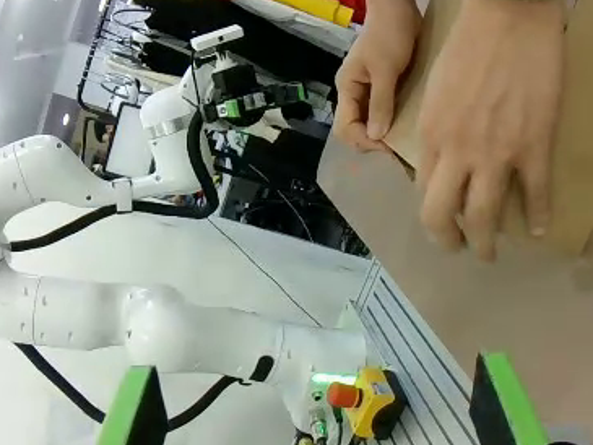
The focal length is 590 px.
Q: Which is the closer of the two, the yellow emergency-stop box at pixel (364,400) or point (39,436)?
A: The yellow emergency-stop box at pixel (364,400).
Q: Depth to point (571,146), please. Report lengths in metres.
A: Approx. 0.340 metres.
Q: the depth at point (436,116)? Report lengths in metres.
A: Approx. 0.342 metres.
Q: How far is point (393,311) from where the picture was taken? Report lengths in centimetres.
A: Approx. 92.0 centimetres.
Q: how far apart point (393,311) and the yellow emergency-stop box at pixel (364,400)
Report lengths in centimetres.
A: Approx. 16.9 centimetres.
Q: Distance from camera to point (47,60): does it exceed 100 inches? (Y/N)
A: Y.
